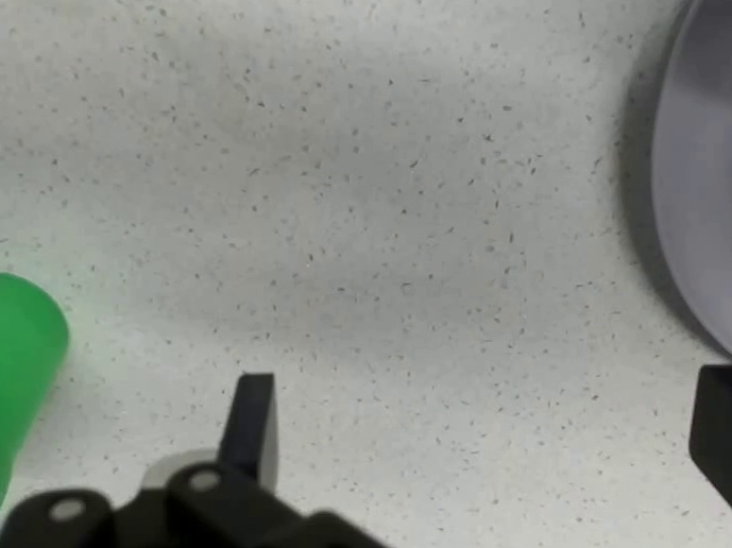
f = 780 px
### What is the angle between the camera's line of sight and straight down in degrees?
29°

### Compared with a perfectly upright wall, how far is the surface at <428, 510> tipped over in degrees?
90°

